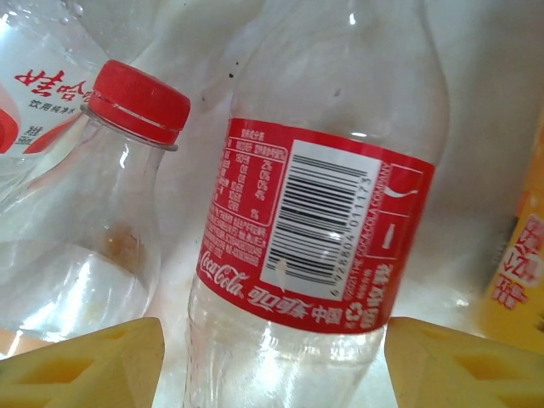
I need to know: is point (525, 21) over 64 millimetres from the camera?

Yes.

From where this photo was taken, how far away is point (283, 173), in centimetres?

7.5 centimetres.

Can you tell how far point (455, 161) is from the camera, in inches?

4.9 inches.

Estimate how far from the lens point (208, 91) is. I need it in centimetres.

14.0 centimetres.

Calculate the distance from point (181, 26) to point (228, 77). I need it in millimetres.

30 millimetres.

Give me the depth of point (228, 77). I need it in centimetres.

13.8 centimetres.

